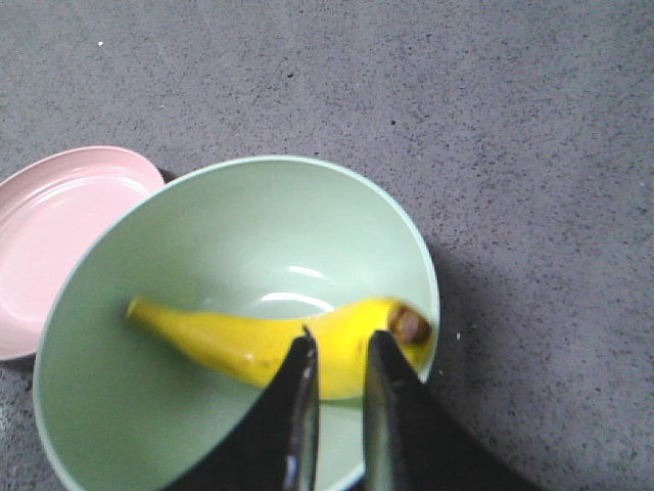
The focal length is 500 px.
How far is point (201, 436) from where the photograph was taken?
27.7 centimetres

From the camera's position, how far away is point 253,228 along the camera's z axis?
0.315 meters

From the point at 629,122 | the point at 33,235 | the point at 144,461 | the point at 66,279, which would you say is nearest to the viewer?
the point at 144,461

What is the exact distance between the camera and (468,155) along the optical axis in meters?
0.391

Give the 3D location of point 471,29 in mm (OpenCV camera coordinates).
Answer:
(135, -197, 482)

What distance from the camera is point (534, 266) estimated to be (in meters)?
0.325

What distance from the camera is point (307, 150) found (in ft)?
1.407

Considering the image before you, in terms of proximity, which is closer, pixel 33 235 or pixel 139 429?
pixel 139 429

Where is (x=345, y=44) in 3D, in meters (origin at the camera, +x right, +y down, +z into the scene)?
(0.015, -0.192, 0.507)

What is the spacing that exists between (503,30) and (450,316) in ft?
0.988

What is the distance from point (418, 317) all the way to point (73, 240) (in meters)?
0.332

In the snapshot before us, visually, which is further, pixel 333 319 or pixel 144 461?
pixel 144 461

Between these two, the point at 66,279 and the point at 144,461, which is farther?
the point at 66,279

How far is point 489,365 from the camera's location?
0.293m

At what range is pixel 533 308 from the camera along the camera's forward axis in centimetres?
30.8

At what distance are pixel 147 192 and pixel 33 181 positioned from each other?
115 millimetres

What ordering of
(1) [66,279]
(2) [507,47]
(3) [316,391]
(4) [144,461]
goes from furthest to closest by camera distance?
(2) [507,47] → (1) [66,279] → (4) [144,461] → (3) [316,391]

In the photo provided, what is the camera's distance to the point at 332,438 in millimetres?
252

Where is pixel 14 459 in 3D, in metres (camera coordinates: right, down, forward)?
(-0.197, 0.140, 0.314)

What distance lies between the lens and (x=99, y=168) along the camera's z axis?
1.459 ft

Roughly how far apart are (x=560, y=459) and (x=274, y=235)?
0.200m

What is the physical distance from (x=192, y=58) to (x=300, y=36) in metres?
0.121

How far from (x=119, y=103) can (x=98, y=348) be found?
1.095ft
